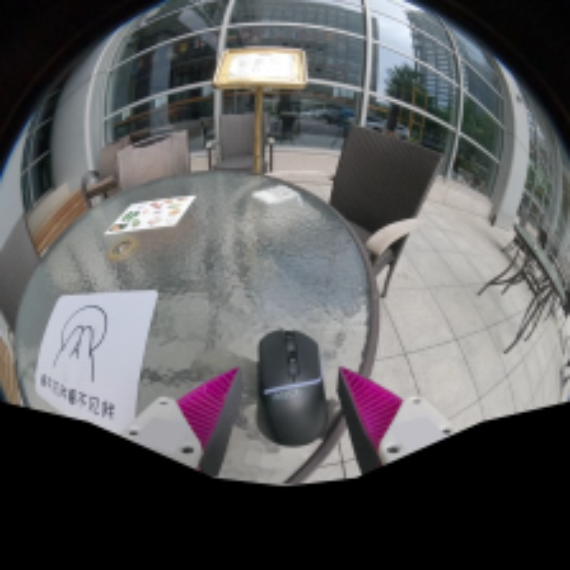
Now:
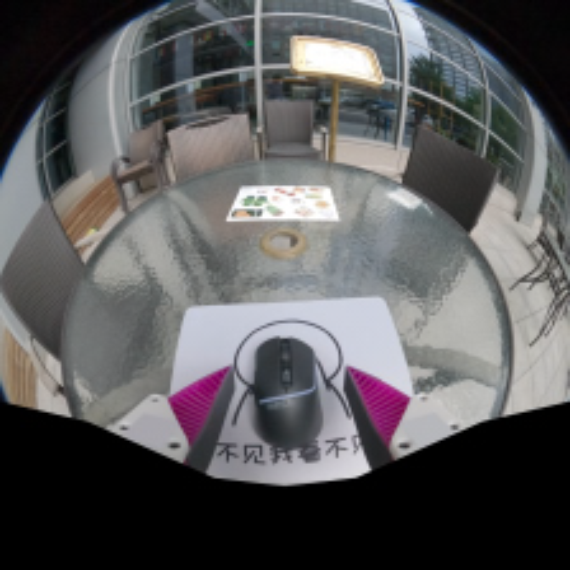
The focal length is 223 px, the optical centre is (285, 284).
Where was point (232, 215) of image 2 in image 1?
[110, 229]
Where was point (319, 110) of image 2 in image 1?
[277, 122]
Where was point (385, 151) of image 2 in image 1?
hidden
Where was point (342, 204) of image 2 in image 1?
[192, 210]
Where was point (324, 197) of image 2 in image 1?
[182, 205]
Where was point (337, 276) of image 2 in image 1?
[137, 274]
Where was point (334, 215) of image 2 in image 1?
[176, 220]
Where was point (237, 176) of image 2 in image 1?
[137, 194]
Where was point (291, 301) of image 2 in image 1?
[100, 294]
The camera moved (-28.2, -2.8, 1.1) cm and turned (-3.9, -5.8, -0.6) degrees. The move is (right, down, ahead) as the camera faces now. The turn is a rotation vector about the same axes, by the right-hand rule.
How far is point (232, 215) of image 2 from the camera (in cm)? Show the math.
In image 1: (110, 229)
Lens distortion: too large to triangulate
Depth by eye ≈ 42.6 cm
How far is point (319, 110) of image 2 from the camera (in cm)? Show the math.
In image 1: (277, 122)
Lens distortion: too large to triangulate
Depth by eye ≈ 223.1 cm
